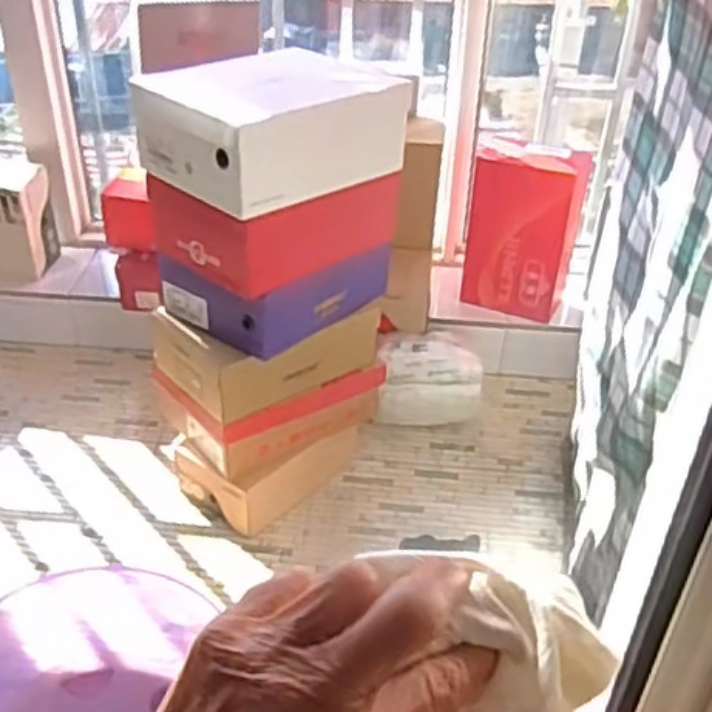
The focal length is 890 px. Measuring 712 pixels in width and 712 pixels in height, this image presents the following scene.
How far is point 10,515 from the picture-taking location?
1.485 metres

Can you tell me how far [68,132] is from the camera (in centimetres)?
199.0

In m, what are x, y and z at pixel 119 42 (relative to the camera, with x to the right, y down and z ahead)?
(-0.533, -0.693, 2.007)

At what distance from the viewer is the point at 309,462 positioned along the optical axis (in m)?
1.524

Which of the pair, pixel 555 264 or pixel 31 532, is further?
pixel 555 264

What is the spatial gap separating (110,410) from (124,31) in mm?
866

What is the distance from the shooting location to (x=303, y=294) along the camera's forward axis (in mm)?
1321

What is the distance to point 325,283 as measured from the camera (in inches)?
52.81

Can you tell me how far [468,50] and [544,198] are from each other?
1.142 feet

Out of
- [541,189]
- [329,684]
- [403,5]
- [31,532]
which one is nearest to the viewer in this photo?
[329,684]

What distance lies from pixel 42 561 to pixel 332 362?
0.582 metres

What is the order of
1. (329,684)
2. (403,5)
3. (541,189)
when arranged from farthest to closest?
(403,5)
(541,189)
(329,684)

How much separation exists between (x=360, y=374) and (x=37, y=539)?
2.031 ft

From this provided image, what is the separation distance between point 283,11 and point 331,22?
10.7 cm

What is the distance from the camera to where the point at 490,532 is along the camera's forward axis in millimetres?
1526

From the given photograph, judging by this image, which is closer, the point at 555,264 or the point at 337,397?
the point at 337,397

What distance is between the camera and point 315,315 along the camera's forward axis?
4.505ft

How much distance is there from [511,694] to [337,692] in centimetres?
6.7

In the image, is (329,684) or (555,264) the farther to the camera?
(555,264)

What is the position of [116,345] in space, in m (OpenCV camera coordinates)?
(-0.547, -0.021, 1.983)

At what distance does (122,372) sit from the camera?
1864 millimetres

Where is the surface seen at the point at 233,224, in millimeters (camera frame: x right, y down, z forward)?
(-165, -171, 1188)

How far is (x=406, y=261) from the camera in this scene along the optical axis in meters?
1.850
